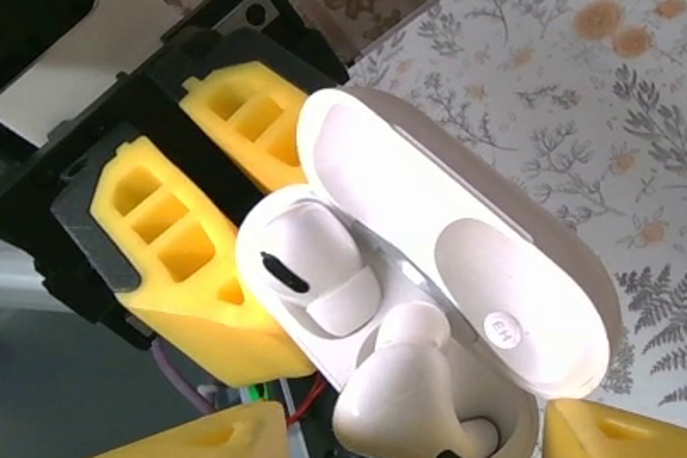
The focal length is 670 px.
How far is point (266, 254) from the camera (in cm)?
10.0
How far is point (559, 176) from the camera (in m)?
0.48
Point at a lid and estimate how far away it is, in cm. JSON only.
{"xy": [536, 297], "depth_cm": 8.8}
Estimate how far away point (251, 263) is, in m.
0.11
